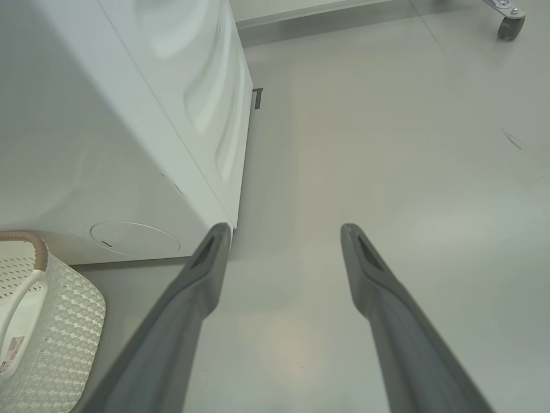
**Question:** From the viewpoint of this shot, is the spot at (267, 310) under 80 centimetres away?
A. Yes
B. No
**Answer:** A.

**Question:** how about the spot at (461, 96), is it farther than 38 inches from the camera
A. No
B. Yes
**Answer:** A.

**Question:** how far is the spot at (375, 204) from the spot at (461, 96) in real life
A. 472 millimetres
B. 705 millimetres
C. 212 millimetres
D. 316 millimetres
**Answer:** D.

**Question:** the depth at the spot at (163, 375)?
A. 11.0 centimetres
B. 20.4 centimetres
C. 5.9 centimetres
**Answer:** C.

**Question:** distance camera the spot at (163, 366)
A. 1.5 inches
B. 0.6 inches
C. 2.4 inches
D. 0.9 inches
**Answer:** C.

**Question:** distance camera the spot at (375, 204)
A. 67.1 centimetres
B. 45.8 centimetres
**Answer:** B.

